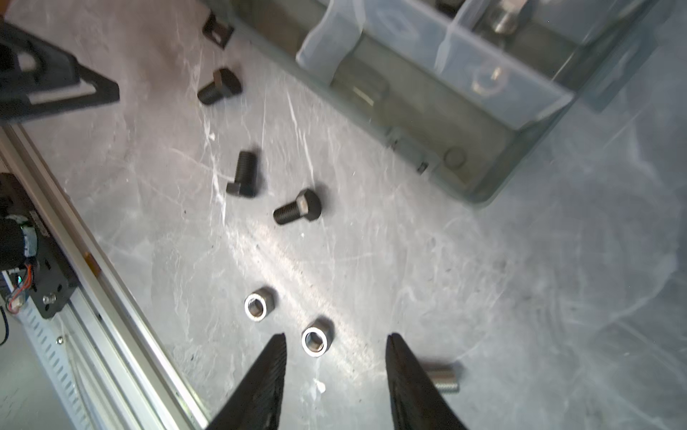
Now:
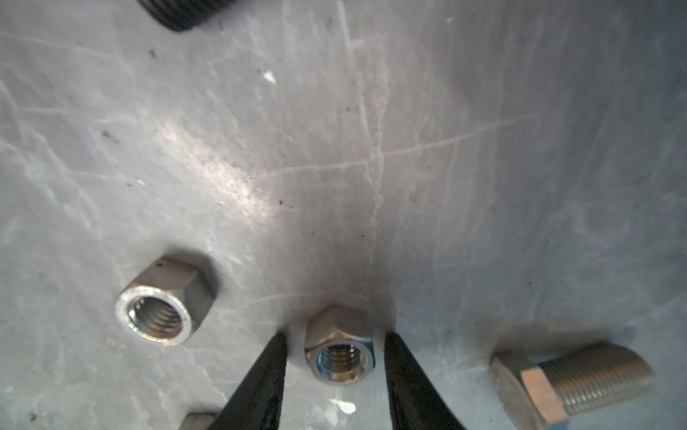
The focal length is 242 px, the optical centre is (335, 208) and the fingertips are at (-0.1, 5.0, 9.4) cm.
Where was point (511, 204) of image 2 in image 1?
[381, 283]
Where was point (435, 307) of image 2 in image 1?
[358, 329]
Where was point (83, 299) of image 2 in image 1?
[231, 301]
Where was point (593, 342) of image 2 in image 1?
[442, 366]
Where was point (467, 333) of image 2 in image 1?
[375, 347]
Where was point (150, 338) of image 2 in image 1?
[251, 316]
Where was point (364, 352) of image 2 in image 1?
[324, 340]
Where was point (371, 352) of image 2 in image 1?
[326, 339]
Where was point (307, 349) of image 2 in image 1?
[302, 334]
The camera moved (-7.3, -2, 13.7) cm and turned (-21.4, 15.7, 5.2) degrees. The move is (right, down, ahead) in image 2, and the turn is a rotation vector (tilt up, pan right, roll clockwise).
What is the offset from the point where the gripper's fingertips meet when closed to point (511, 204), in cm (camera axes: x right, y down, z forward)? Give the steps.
Same point in image 1: (381, 283)
Lens distortion: small
Corrected for the turn = (381, 283) rotated by (21.4, -15.7, -5.2) degrees = (315, 188)
Parallax in x = 315 − 511 = -196 px
Pixels from centre = 315 − 335 = -20 px
Depth = (focal length × move right − pixels from centre × move ahead) ÷ parallax = (242 × (-7.3) − (-20) × 13.7) ÷ (-196) = (-1766.6 − (-274)) ÷ (-196) = -1492.6 ÷ (-196) = 7.6 cm
Right of the camera = (x − centre x) × depth ÷ focal length = (511 − 335) × 7.6 ÷ 242 = 5.5 cm
Down from the camera = (y − centre y) × depth ÷ focal length = (204 − 208) × 7.6 ÷ 242 = -0.1 cm
Offset = (right, down, depth) − fingertips = (5.5, -0.1, 7.6) − (-0.1, 5.0, 9.4) = (5.6, -5.1, -1.8) cm
Would the fingertips close on that exact spot? no
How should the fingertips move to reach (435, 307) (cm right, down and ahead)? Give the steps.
Same point in image 1: (358, 329)
Lens distortion: small
Corrected for the turn = (358, 329) rotated by (21.4, -15.7, -5.2) degrees = (298, 231)
Parallax in x = 298 − 435 = -137 px
Pixels from centre = 298 − 335 = -37 px
Depth = (focal length × move right − pixels from centre × move ahead) ÷ parallax = (242 × (-7.3) − (-37) × 13.7) ÷ (-137) = (-1766.6 − (-506.9)) ÷ (-137) = -1259.7 ÷ (-137) = 9.2 cm
Right of the camera ≈ 3.8 cm
Down from the camera ≈ 3.6 cm
Offset = (right, down, depth) − fingertips = (3.8, 3.6, 9.2) − (-0.1, 5.0, 9.4) = (3.9, -1.4, -0.2) cm
Would the fingertips close on that exact spot? maybe
